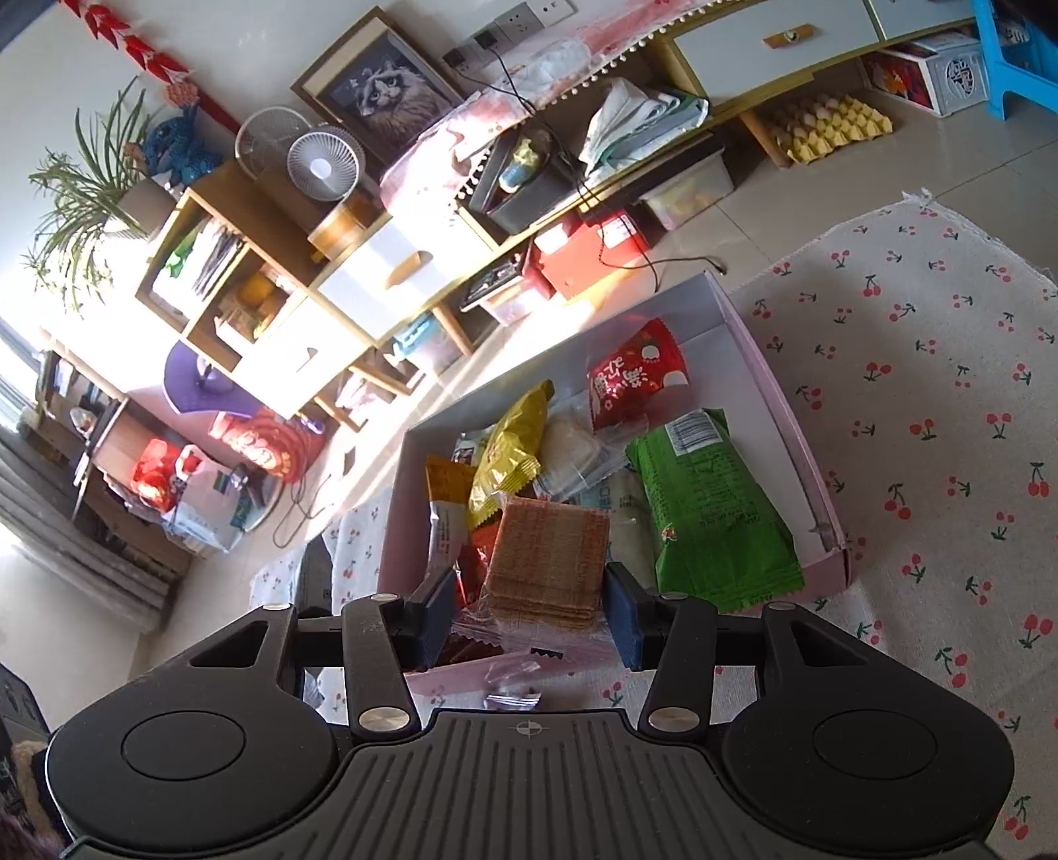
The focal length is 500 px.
Input: A gripper sweeps horizontally across the image from the right edge to the left edge. Which does it pass first, the yellow packet at (513, 450) or the green packet at (711, 503)?
Output: the green packet
Input: Which wording, closer to or farther from, turns 'the red packet at (635, 374) is ___ the lens than the green packet at (711, 503)' into an incorrect statement?
Output: closer to
Input: If this photo were rotated 90 degrees counterclockwise, would the yellow packet at (513, 450) be above or below the green packet at (711, 503)?
Output: below
